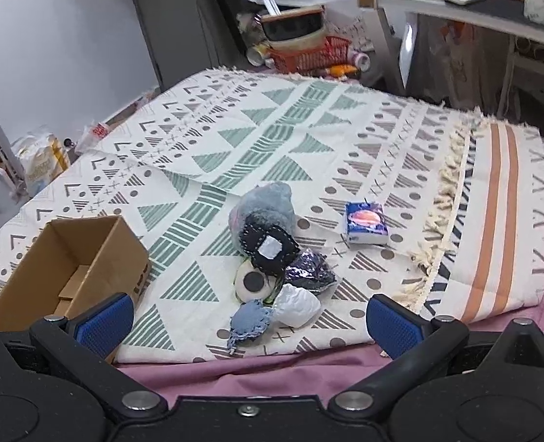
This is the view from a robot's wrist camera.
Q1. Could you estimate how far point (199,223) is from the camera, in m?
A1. I'd say 0.530m.

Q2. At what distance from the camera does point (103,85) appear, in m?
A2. 1.571m or so.

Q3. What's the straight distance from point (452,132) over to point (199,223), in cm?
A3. Approximately 46.5cm.

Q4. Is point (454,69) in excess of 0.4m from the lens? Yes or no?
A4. Yes

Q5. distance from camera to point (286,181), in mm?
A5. Maybe 554mm.

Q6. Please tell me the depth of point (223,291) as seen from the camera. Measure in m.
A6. It's roughly 0.439m from the lens.

